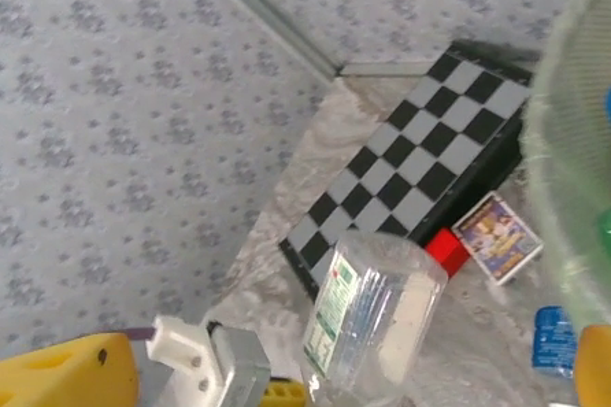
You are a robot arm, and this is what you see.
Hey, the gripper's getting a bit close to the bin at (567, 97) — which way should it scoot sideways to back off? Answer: left
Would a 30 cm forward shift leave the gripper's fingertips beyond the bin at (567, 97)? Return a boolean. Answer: true
